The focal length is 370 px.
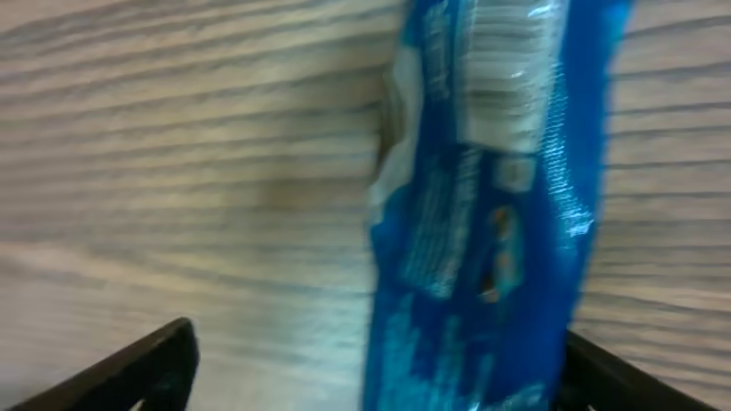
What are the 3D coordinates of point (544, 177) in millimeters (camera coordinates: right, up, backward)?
(41, 6, -83)

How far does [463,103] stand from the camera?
0.091 metres

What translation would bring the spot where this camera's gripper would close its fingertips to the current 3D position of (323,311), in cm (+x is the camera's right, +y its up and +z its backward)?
(-1.4, -0.4, -4.1)

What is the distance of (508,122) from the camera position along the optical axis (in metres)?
0.085

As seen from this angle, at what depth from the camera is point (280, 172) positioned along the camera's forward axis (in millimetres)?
124

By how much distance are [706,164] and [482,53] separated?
75mm

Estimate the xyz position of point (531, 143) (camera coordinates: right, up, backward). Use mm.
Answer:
(38, 14, -84)

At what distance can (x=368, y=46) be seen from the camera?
0.357 feet

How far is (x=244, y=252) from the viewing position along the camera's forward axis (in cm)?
13.4

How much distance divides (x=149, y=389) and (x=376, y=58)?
0.329ft

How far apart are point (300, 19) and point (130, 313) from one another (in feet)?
0.430

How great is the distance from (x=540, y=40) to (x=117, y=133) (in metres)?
0.135

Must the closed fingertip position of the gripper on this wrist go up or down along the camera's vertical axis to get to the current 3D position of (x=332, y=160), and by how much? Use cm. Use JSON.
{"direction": "up", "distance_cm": 4.9}

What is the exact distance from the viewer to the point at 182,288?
14.2cm

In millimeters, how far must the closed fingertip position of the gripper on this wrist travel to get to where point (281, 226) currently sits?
51

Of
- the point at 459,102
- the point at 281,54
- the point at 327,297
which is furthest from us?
the point at 327,297

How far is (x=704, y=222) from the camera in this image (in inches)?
4.27

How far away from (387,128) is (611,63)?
63 mm

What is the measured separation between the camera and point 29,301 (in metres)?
0.156

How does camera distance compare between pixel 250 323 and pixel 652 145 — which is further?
pixel 250 323

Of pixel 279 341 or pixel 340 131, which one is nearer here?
pixel 340 131

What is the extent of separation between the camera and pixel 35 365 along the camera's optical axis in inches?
6.53

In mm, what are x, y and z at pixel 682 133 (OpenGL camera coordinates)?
(90, 20, -103)

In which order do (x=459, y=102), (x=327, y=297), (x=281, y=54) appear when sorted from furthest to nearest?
(x=327, y=297) > (x=281, y=54) > (x=459, y=102)

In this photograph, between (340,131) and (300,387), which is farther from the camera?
(300,387)

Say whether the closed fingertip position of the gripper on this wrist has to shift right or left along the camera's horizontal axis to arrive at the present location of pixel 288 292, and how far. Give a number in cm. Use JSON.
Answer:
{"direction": "left", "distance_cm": 2.7}

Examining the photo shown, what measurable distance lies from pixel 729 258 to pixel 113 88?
202 millimetres
